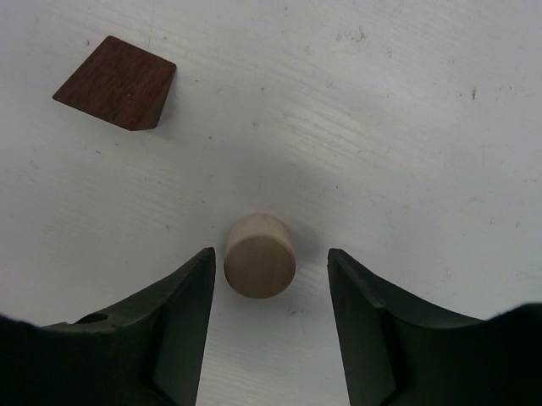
Depth of the surface at x=86, y=30 from the viewer? Tell me briefly.
Answer: It's about 12.7 cm away.
Using depth, how far is the surface at x=70, y=221 from the surface at x=506, y=106? Tell me briefly.
Answer: The distance is about 19.8 cm.
Looking at this photo, what's the depth of the surface at x=139, y=386? Tell me briefly.
Answer: Estimated at 6.6 cm.
How far is the surface at x=86, y=30 to the surface at x=335, y=332? Tell me briefly.
Answer: 17.9 cm or so.
So how far away from us is the surface at x=247, y=111 in this picture? Tell me briefly.
Answer: The surface at x=247, y=111 sits about 13.8 cm away.
What's the range from the camera to the surface at x=506, y=106? Tell me briefly.
Answer: 14.3 cm.
